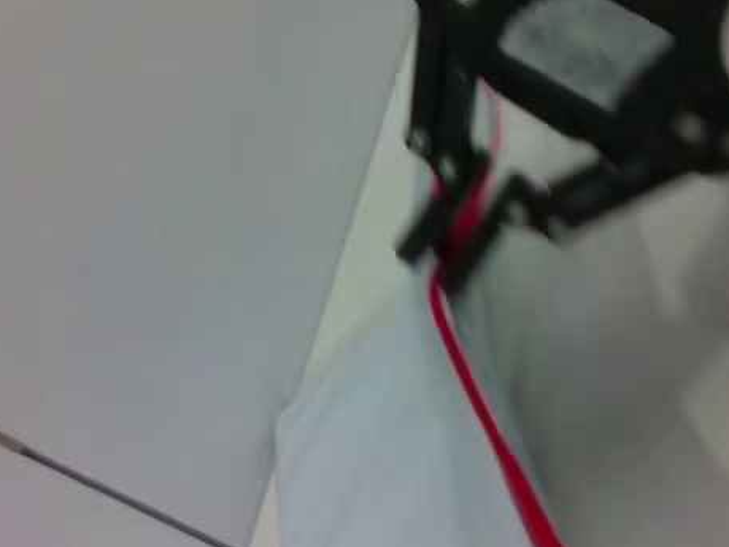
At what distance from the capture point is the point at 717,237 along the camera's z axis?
324 mm

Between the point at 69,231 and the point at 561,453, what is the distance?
0.251 metres

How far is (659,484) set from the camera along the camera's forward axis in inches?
11.38

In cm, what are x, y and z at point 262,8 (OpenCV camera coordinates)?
(-6.2, -16.2, 58.8)

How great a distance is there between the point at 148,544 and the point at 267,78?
27.7 cm

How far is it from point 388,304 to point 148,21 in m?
0.203

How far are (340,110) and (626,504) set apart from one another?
369mm

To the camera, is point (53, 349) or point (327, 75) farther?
point (327, 75)

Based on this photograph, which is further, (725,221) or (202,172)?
(202,172)

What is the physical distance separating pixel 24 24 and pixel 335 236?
20.6cm

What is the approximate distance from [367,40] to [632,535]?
43.6 cm

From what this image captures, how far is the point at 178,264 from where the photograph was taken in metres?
0.489

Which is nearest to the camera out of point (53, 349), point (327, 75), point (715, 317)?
point (715, 317)

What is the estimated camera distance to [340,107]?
23.98 inches

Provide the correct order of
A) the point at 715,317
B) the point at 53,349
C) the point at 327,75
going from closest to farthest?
1. the point at 715,317
2. the point at 53,349
3. the point at 327,75

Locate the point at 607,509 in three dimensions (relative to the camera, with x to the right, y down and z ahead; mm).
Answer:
(74, 72, 301)

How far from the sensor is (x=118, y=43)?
1.650 ft

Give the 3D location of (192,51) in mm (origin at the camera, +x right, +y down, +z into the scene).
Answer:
(-96, -124, 538)

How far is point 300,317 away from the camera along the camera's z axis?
53.5cm

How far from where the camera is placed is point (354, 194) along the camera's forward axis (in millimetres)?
594

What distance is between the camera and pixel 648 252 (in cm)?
34.6

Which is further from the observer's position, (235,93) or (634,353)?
(235,93)

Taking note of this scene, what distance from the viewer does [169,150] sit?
0.505m
